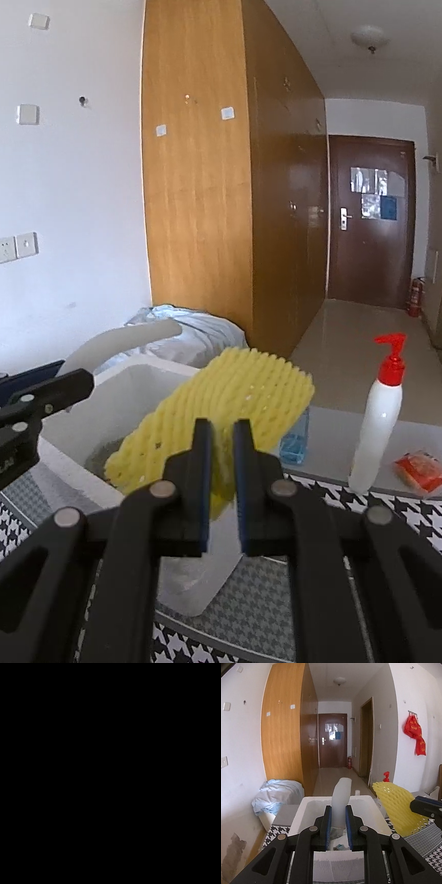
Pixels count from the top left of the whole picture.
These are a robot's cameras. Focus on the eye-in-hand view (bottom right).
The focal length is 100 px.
Prompt: Please tell me the depth of the wooden wardrobe at (283, 736) as seen from the camera. A rough figure will do.
Response: 118 cm

Prompt: what depth is the white foam box at (371, 812) at
A rough figure will do.
Response: 20 cm

Prompt: The point at (253, 745) vs the point at (415, 792), which is nearer the lens?
Response: the point at (415, 792)

Prompt: The point at (290, 824) or the point at (329, 775): which one is farther away from the camera?
Response: the point at (329, 775)

Prompt: Looking at this photo, what's the depth of the point at (359, 843)? A rough figure will do.
Response: 6 cm

Prompt: Tell me the distance from the viewpoint to the point at (343, 715). A rough figure will do.
Response: 336 cm

Prompt: The point at (289, 774): more than 210 cm from the lens or not? Yes or no?
Response: no

